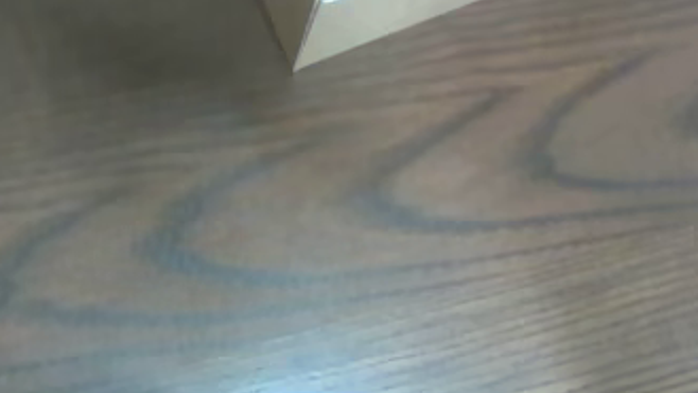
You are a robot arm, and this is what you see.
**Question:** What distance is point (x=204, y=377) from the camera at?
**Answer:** 13.5 in.

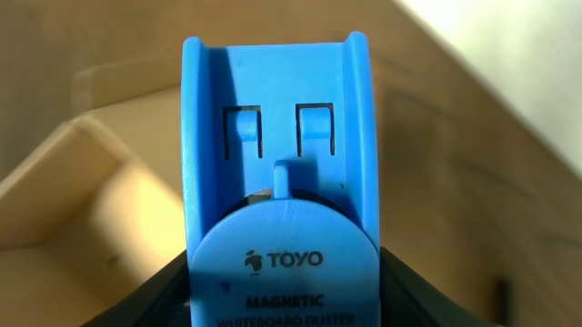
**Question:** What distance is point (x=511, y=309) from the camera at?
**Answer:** 12.3 in.

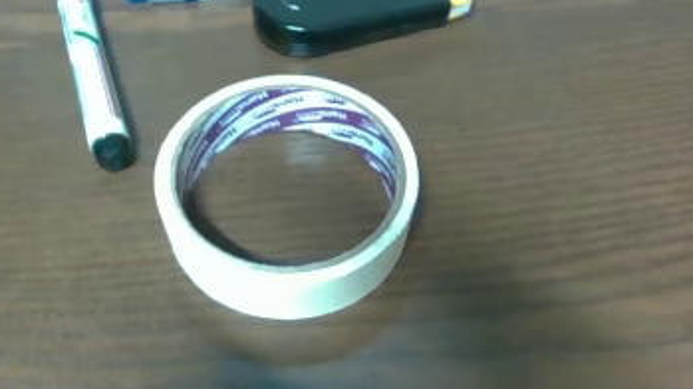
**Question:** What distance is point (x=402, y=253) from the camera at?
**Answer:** 9.0 in.

